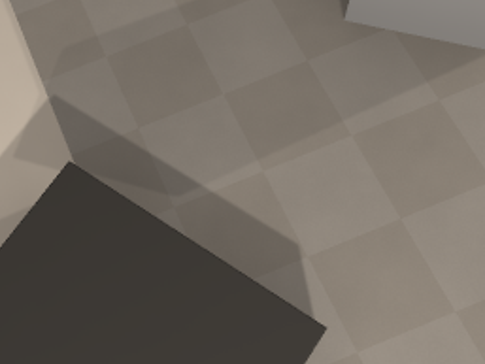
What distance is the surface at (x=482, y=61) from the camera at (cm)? Approx. 34.1 centimeters
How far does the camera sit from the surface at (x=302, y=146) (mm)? Approx. 324 millimeters
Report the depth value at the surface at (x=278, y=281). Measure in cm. Approx. 30.2 centimeters
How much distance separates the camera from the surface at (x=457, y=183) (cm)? Approx. 31.9 centimeters
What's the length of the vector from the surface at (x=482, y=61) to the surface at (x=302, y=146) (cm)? Approx. 8.3 centimeters
